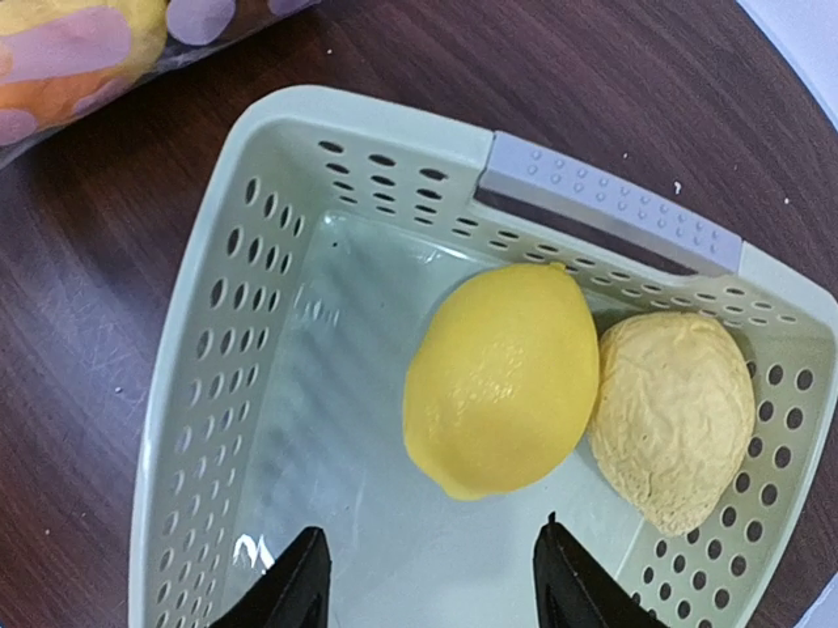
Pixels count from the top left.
Dragging the mouse pointer from the yellow lemon to the pale bumpy potato in this image, which way would it move, left or right?
1. right
2. left
1.
If a cursor moved straight across the picture from left to right, would it pass the pale bumpy potato before the yellow lemon?
1. yes
2. no
2.
